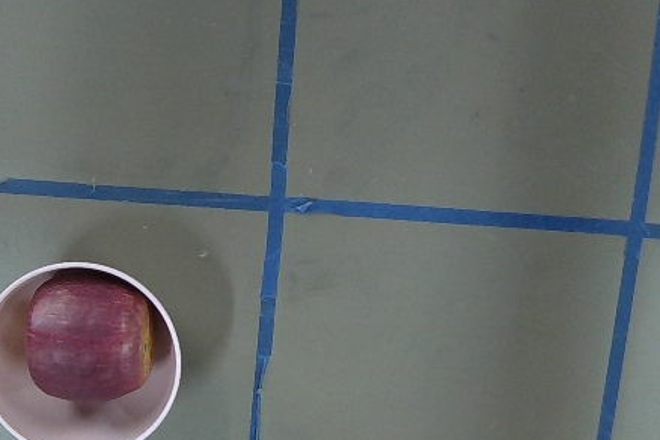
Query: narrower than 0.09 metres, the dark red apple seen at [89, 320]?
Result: yes
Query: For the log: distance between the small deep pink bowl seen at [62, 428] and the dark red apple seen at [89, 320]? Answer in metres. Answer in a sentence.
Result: The real-world distance between the small deep pink bowl seen at [62, 428] and the dark red apple seen at [89, 320] is approximately 0.086 metres.
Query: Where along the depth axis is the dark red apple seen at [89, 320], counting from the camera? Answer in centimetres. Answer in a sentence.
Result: The depth of the dark red apple seen at [89, 320] is 39.7 centimetres.
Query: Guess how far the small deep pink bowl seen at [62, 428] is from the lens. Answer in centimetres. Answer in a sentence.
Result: From where the picture was taken, the small deep pink bowl seen at [62, 428] is about 43.7 centimetres away.
